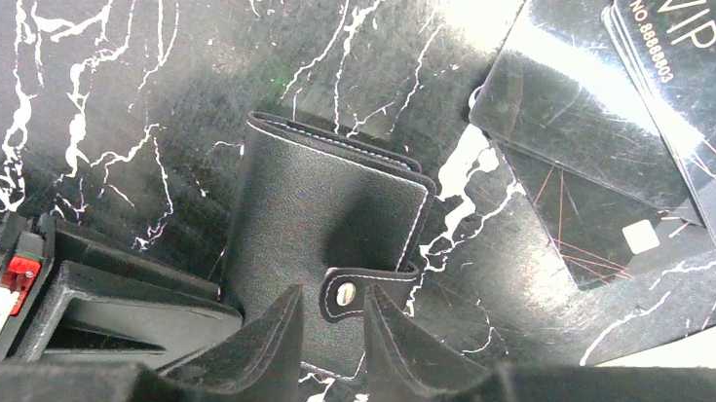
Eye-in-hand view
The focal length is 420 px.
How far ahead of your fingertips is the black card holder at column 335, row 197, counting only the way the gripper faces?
36 millimetres along the approach axis.
